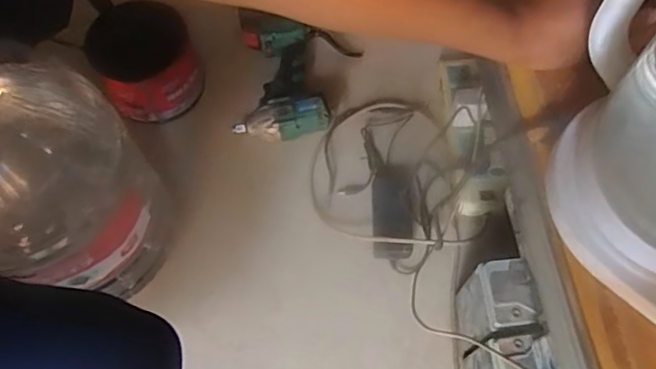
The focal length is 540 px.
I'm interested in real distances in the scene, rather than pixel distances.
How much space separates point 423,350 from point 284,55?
0.502 metres

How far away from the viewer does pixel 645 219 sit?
0.333 meters

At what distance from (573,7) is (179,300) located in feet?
1.963

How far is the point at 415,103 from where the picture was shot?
0.892 meters

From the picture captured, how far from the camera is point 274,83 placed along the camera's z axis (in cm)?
87.7

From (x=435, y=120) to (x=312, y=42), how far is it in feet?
0.816

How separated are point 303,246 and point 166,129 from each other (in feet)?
0.969

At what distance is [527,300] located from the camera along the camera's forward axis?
1.924ft

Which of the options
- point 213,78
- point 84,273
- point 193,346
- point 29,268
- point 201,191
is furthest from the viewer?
point 213,78

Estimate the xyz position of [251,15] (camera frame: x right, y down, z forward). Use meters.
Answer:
(-0.123, -0.269, 0.887)

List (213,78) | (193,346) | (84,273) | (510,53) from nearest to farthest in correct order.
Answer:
(510,53), (84,273), (193,346), (213,78)

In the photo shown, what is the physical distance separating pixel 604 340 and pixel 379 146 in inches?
21.72

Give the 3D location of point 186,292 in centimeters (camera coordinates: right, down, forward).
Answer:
(-19.9, 15.3, 76.3)

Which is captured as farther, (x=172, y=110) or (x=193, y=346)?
(x=172, y=110)

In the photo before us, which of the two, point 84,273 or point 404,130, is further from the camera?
point 404,130

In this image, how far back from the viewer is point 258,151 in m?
0.859

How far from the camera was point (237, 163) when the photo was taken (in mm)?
846

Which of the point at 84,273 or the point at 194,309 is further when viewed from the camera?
the point at 194,309

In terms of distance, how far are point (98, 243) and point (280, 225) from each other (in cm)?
29.1

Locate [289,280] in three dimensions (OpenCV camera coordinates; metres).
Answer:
(-0.056, 0.140, 0.784)

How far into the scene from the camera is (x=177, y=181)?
2.684ft

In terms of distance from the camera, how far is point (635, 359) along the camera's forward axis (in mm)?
353

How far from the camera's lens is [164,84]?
2.688 feet
